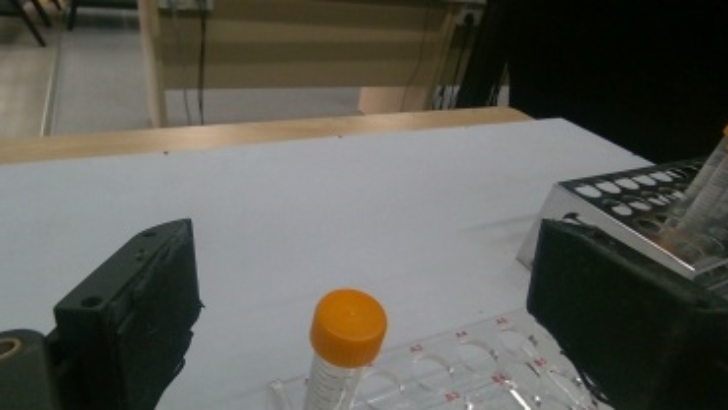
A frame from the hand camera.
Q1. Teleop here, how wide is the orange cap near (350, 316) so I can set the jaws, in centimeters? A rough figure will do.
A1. 2

